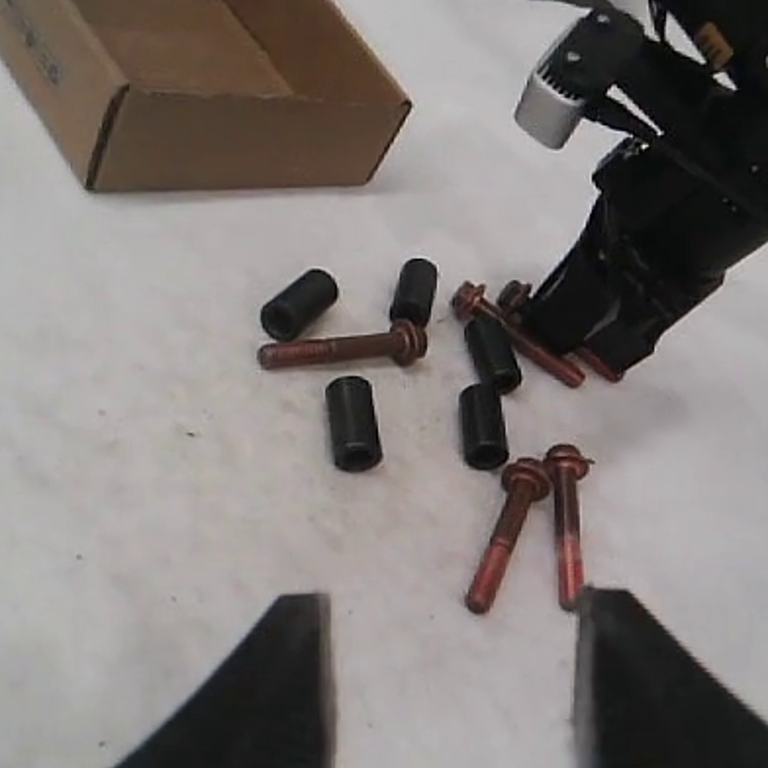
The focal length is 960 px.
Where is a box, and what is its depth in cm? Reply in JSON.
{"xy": [249, 138], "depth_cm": 40.8}
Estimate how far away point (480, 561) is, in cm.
35.6
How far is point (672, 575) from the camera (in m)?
0.407
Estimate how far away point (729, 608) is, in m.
0.410
